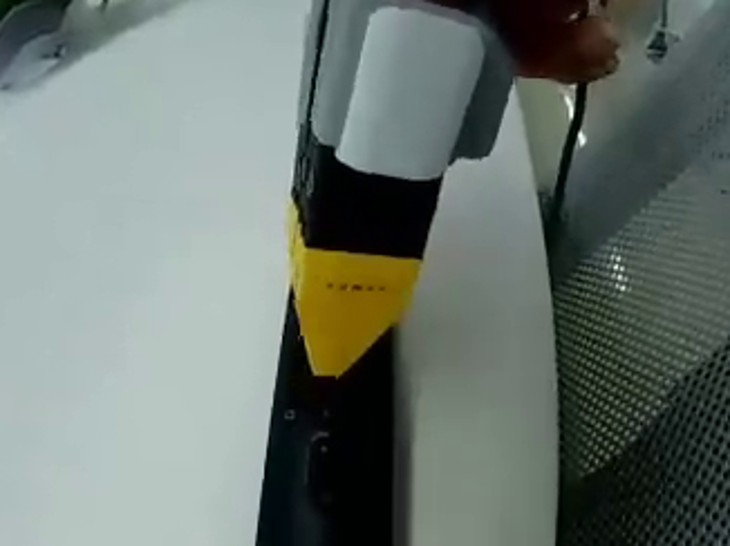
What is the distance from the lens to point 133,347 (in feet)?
0.535

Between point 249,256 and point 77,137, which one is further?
point 77,137

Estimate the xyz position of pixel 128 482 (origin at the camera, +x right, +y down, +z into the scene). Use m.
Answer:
(-0.075, 0.066, 0.127)

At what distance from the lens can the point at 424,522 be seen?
0.412 ft

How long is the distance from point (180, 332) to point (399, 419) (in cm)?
8.8

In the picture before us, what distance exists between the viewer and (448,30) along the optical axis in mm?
71

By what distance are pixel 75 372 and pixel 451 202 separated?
186 millimetres

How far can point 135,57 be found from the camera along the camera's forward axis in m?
0.388

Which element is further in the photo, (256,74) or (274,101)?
(256,74)

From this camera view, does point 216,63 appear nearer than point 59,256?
No

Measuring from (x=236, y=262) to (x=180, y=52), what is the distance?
0.990 feet

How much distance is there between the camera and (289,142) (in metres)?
0.264

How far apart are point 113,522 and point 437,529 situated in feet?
0.332

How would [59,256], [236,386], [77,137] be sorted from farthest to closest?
[77,137] > [59,256] > [236,386]

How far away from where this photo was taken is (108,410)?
0.472 feet

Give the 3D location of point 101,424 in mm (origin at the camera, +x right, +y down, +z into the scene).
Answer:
(-91, 51, 140)

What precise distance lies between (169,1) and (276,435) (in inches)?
26.39

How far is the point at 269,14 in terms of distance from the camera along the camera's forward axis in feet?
1.532

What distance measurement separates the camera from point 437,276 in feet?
0.639

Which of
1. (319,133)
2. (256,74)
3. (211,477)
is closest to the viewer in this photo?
(319,133)

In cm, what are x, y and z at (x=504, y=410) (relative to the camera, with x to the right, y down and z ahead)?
(4.9, 4.6, 15.3)

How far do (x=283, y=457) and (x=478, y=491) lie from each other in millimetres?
62

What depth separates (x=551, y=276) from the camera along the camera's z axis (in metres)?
0.208
